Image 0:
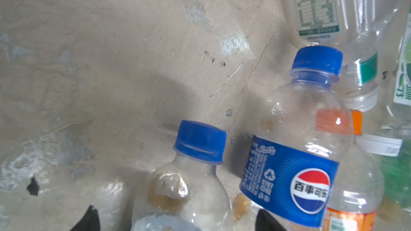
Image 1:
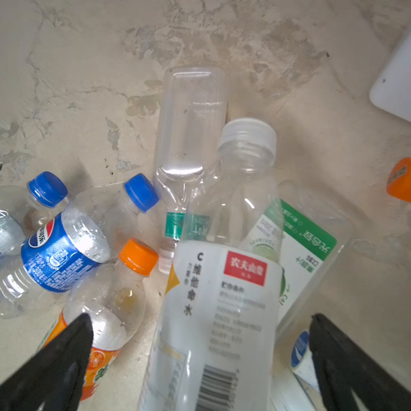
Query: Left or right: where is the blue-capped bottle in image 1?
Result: left
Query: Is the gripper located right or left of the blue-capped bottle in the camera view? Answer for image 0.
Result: left
